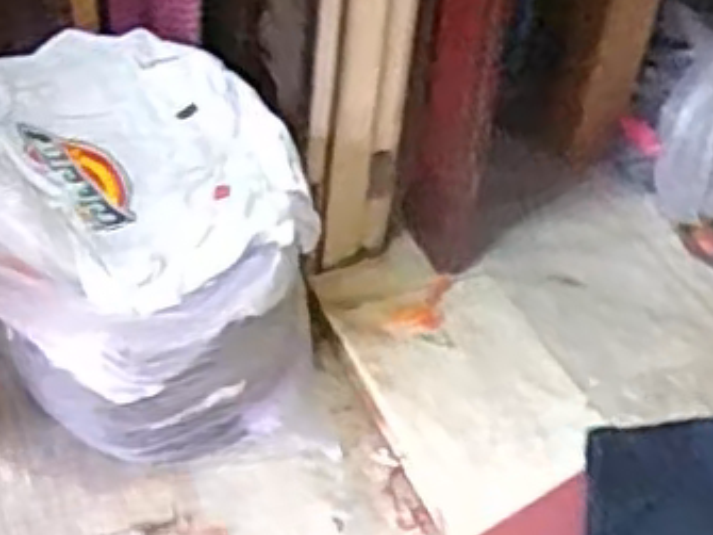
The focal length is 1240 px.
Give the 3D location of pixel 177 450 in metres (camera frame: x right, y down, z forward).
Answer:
(-0.253, 0.260, 1.739)

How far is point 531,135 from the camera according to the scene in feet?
7.211

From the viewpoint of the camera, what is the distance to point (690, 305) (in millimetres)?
2101

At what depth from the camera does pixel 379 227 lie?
205.3cm

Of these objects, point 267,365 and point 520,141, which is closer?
point 267,365

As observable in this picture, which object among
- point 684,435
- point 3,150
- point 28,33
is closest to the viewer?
point 684,435

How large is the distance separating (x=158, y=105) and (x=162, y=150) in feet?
0.266

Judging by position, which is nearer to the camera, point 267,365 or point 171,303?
point 171,303

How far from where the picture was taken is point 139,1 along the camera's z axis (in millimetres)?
1911

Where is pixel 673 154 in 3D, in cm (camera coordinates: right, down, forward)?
(51.9, -18.3, 213.9)

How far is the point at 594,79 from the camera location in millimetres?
2145

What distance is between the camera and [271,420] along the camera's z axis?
178.5 cm

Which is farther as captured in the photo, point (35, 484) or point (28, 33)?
point (28, 33)

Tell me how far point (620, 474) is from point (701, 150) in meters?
1.541

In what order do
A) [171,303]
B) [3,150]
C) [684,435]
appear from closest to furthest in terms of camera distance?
[684,435] < [171,303] < [3,150]

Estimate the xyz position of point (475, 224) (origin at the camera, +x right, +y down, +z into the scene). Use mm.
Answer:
(193, -69, 2088)

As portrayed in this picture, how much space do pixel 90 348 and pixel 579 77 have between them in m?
1.002

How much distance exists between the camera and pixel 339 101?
73.87 inches

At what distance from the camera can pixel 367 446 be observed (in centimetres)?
180.8

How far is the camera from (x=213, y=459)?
5.776 feet

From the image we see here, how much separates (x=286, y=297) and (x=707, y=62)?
84.2 centimetres

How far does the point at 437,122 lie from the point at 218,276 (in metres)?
0.506

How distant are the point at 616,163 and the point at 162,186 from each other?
876 mm
